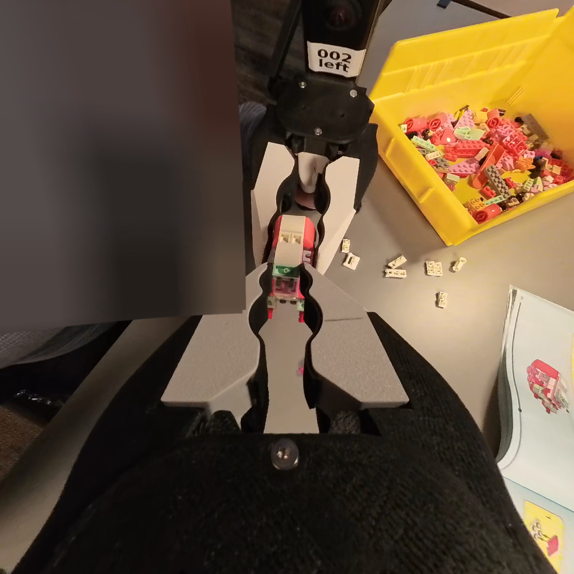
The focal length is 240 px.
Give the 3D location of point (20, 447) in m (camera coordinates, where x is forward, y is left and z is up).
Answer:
(0.786, 0.869, -0.524)

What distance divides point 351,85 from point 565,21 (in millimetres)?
376

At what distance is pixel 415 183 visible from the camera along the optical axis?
273mm

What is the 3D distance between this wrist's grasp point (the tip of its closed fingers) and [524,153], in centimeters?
42.1

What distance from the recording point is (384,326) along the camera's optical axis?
0.291 feet

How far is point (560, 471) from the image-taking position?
0.198 meters

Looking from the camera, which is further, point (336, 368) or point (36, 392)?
point (36, 392)

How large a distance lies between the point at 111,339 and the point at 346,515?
0.375 meters

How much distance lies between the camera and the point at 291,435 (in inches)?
2.10

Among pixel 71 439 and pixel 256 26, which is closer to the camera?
pixel 71 439

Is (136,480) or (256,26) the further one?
(256,26)

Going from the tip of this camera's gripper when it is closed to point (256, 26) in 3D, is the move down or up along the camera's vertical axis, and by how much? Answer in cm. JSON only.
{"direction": "up", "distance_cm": 168.4}

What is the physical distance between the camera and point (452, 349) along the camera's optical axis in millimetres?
247

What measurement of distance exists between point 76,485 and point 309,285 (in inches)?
3.67

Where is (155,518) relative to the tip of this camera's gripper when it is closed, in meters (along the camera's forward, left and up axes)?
(-0.111, 0.023, -0.054)

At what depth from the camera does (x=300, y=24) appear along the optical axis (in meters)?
1.575

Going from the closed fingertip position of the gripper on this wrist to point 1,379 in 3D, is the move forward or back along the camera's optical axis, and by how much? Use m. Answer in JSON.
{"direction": "forward", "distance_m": 0.150}

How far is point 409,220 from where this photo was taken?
0.299m

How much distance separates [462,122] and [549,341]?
0.317 metres

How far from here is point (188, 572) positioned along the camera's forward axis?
38 mm

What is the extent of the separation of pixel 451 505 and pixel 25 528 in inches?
11.57

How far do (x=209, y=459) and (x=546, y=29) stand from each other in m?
0.571

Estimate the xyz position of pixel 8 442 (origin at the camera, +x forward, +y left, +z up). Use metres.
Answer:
(0.789, 0.911, -0.510)

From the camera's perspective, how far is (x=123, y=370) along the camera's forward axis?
21.9cm

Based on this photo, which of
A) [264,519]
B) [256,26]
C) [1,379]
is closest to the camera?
[264,519]

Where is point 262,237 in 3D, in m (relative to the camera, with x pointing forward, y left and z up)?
(0.179, 0.018, 0.037)

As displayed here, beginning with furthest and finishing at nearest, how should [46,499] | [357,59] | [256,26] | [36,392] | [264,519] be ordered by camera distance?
[256,26], [36,392], [46,499], [357,59], [264,519]
